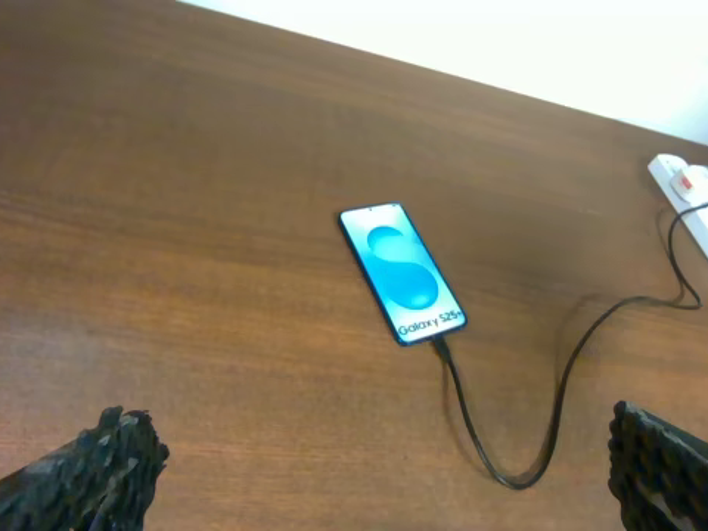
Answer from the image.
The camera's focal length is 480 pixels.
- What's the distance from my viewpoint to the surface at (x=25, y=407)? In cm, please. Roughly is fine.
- 33 centimeters or so.
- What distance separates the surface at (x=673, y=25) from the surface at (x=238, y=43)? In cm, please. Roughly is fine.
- Estimated: 61 centimeters.
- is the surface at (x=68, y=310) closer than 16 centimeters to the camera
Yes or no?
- no
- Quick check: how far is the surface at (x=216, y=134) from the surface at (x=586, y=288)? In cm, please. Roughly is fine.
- My estimate is 44 centimeters.
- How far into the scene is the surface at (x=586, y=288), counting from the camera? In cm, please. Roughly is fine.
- 53 centimeters, roughly.
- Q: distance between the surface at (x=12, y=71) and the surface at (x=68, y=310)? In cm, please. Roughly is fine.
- Close to 30 centimeters.
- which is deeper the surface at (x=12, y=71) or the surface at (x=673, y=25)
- The surface at (x=673, y=25), by depth.
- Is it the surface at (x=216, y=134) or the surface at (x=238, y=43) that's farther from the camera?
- The surface at (x=238, y=43) is the farther one.
